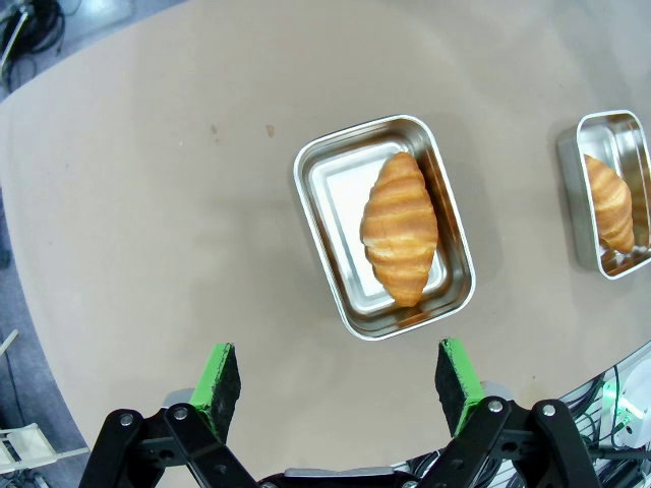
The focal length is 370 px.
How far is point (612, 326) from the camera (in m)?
0.386
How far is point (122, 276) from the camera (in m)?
0.364
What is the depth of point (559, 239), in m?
0.371
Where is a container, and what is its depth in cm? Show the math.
Pixel: (338, 167)
Opposite edges: (354, 127), (418, 326)
Apparent size = √((418 - 354)² + (326 - 127)²) = 209 px
Actual size ≈ 19.2 cm
Distance from the camera = focal length · actual size / apparent size = 370 · 19.2 / 209 = 34.0 cm
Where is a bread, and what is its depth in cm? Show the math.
Pixel: (399, 223)
Opposite edges: (381, 171), (420, 297)
Apparent size = √((420 - 381)² + (297 - 171)²) = 132 px
Actual size ≈ 12.6 cm
Distance from the camera = focal length · actual size / apparent size = 370 · 12.6 / 132 = 35.3 cm
